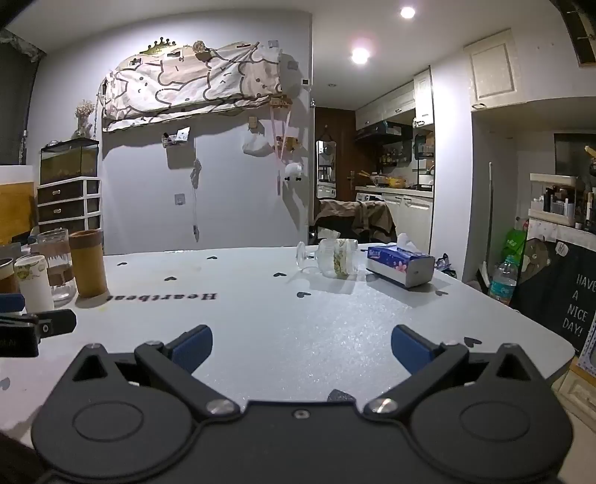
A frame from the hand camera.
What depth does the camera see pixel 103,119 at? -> 104.2 centimeters.
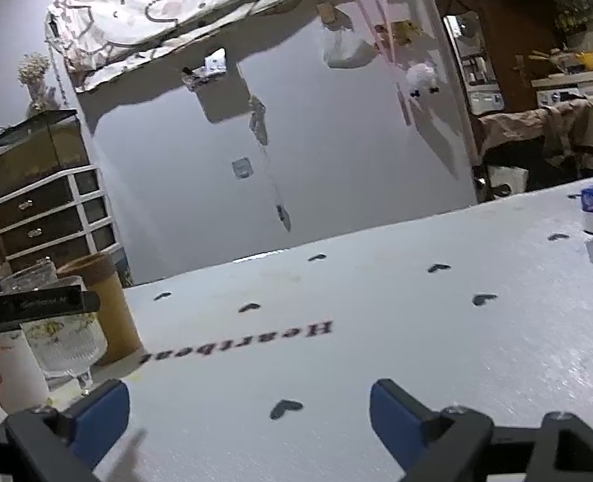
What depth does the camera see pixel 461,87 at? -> 128.9 centimeters.
